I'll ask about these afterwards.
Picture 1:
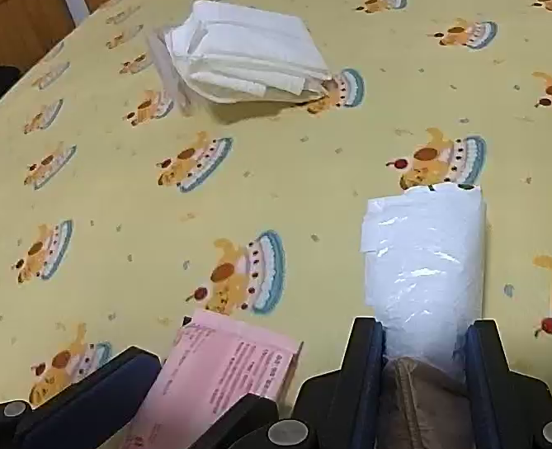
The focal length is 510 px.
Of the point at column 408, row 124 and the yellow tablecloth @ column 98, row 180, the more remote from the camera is the yellow tablecloth @ column 98, row 180.
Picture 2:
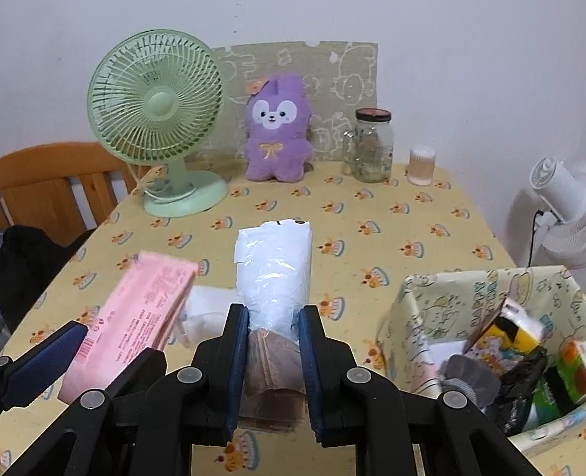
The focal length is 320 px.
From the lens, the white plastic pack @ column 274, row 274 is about 13.0 centimetres away.
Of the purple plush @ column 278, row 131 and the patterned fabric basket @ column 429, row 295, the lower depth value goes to the patterned fabric basket.
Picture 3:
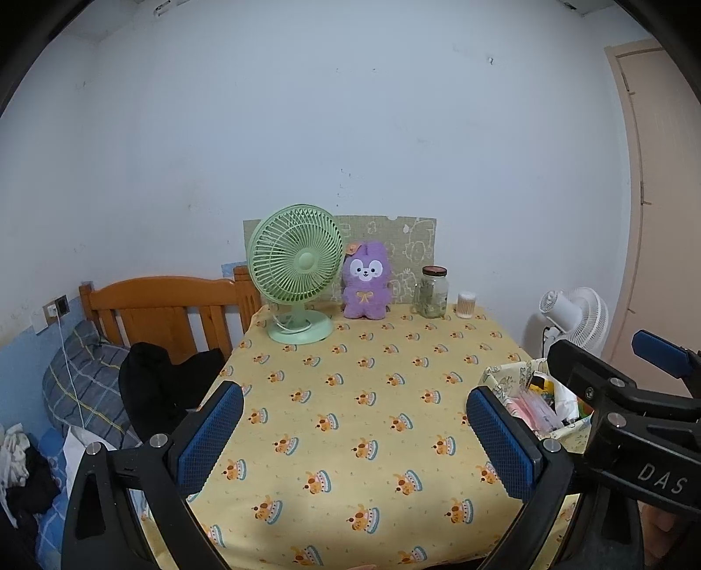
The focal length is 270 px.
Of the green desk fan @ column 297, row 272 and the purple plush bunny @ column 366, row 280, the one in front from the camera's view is the green desk fan.
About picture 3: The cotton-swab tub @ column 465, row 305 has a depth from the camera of 75.4 centimetres.
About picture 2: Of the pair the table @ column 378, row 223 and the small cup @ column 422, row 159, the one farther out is the small cup.
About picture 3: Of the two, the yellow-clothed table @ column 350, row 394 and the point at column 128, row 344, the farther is the point at column 128, row 344.
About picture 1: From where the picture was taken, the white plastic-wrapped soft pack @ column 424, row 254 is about 12.7 centimetres away.
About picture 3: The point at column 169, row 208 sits 71.4 centimetres from the camera.
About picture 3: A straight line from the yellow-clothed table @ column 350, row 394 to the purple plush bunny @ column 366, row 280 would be 35.7 centimetres long.
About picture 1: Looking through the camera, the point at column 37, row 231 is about 24.8 centimetres away.
